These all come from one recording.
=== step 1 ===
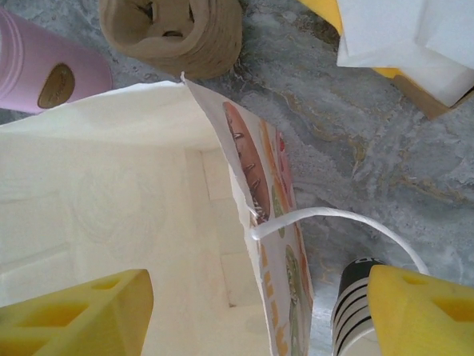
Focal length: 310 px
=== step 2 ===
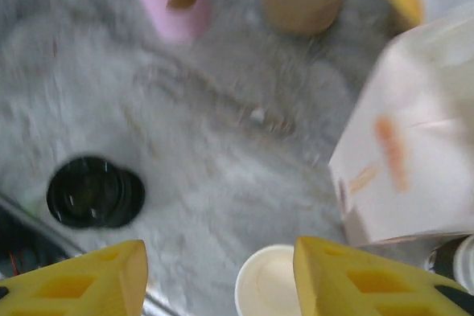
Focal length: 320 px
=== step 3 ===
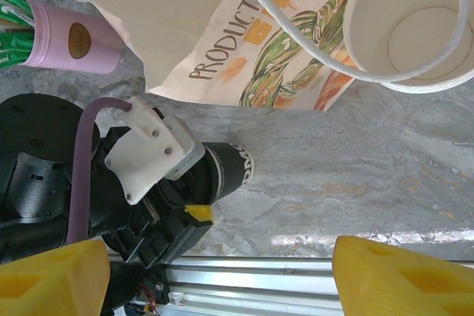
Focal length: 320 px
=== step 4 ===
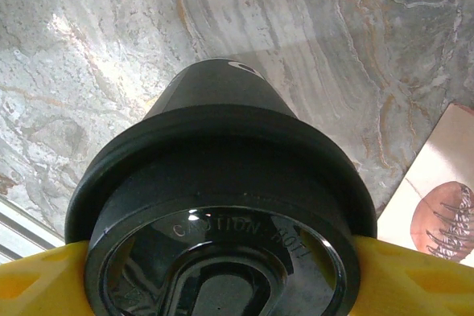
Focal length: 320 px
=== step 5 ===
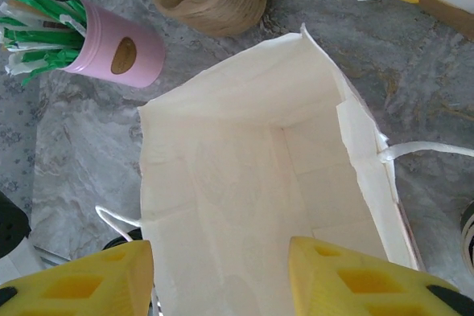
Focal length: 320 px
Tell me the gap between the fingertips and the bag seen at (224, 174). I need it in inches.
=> 7.3 in.
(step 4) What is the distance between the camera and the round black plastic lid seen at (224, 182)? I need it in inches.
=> 2.6 in.
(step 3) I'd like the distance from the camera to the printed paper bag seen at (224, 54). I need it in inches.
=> 6.2 in.
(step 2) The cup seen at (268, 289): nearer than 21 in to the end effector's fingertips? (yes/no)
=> Yes.
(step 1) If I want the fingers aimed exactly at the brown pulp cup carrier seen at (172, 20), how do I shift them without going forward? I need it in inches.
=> 3.4 in to the left / 2.7 in up.
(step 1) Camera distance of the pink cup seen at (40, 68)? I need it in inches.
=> 12.9 in.
